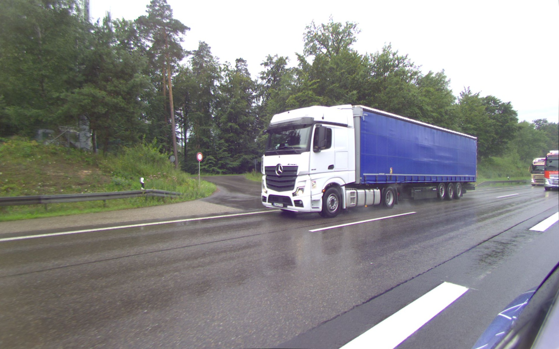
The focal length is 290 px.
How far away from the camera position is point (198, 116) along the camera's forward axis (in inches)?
2152

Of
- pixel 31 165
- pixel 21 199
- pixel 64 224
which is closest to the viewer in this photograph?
pixel 64 224

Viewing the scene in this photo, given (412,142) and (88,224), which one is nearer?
(88,224)

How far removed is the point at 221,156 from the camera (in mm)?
56664

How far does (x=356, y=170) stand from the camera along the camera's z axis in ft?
35.1

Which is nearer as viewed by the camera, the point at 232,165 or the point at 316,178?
the point at 316,178

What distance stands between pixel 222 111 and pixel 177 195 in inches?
1775

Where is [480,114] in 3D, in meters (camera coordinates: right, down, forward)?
(35.98, -9.60, 50.89)

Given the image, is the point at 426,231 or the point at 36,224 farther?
the point at 426,231

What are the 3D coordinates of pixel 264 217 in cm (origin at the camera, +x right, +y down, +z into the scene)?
(-39, 150, 981)

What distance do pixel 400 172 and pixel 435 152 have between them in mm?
3819

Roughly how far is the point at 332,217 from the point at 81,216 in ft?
29.0

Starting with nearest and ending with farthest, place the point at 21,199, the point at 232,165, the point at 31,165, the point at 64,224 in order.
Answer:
the point at 64,224
the point at 21,199
the point at 31,165
the point at 232,165

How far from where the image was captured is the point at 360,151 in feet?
35.9

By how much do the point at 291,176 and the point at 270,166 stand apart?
1.32 m

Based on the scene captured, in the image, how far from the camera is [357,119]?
1089cm

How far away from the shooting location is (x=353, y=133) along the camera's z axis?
10.6m

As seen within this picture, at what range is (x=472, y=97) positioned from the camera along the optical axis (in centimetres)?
5160

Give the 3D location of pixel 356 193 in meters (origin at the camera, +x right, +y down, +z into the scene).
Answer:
(3.02, 0.80, 10.84)

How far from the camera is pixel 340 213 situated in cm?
987

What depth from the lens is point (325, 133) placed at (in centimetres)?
939

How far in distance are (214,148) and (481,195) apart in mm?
47484

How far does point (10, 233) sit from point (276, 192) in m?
7.41
